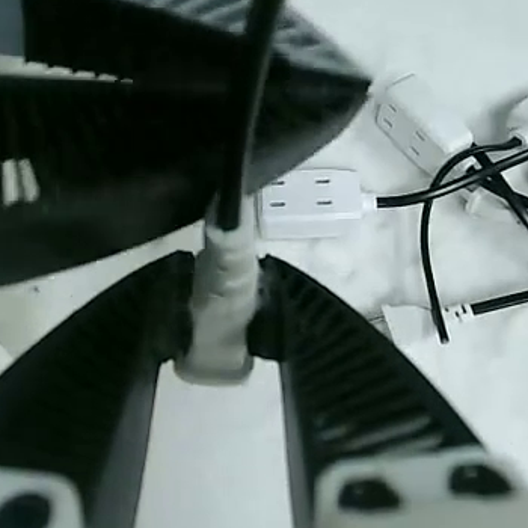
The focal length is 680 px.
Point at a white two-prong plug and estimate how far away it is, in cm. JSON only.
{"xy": [219, 314], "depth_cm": 11.9}
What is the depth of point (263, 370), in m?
0.296
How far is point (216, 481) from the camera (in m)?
0.272
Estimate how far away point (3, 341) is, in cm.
30.5
